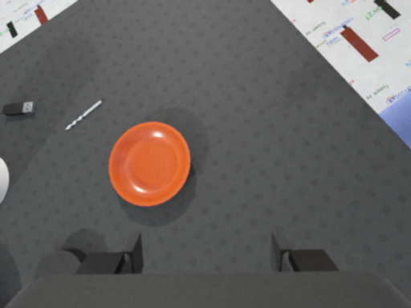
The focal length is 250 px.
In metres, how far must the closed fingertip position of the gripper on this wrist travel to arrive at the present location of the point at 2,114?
0.318

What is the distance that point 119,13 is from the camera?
308mm

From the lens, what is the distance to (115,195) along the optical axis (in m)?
0.256

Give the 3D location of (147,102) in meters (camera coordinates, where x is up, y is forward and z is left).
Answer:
(0.058, 0.273, 0.064)

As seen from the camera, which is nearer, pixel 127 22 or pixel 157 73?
pixel 157 73

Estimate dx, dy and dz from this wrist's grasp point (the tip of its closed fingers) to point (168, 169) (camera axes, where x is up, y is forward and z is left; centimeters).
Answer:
(3.9, 10.6, 3.8)

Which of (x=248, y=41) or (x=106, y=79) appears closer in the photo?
(x=248, y=41)

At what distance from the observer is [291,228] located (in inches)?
8.70

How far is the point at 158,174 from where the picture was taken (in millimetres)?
249

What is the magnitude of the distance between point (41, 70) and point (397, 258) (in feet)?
1.391

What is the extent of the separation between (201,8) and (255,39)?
0.256 feet

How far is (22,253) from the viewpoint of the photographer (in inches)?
10.21

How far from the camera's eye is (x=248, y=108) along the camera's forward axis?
252 millimetres

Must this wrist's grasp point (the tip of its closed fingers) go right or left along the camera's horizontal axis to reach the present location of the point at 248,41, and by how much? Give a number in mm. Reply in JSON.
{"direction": "right", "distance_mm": 46}

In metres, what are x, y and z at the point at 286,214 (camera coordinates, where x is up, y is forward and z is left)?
(-0.055, 0.225, -0.074)

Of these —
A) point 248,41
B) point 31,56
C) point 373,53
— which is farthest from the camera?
point 373,53

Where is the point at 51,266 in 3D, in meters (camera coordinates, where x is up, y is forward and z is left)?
(-0.108, 0.236, 0.148)

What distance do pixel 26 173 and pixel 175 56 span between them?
217mm

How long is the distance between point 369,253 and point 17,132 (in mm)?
390

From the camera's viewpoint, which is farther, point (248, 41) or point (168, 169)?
point (248, 41)

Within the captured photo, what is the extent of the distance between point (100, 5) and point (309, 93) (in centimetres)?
28.3

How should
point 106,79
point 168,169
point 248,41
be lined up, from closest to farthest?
1. point 168,169
2. point 248,41
3. point 106,79

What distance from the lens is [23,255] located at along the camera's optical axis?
0.259m

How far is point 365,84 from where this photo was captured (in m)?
0.912

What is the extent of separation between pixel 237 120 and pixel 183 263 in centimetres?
14.9

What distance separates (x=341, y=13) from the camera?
3.243 ft
